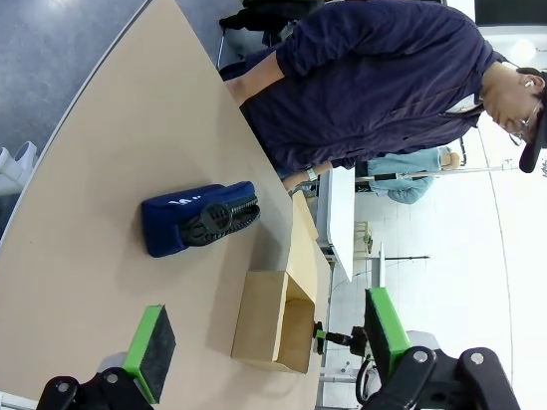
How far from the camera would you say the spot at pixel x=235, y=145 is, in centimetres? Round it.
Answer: ~71cm
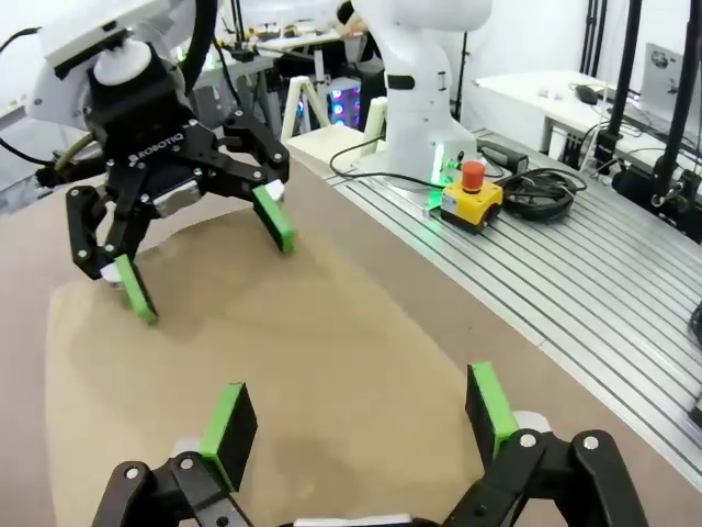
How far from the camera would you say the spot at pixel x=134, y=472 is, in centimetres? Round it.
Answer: ~9cm
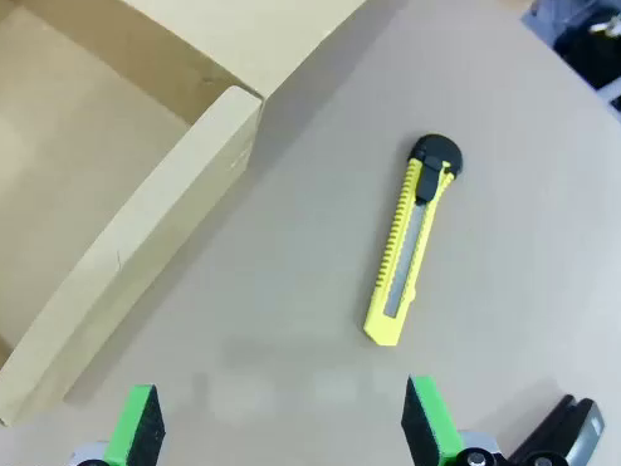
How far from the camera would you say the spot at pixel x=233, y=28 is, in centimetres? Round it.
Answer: ~20cm
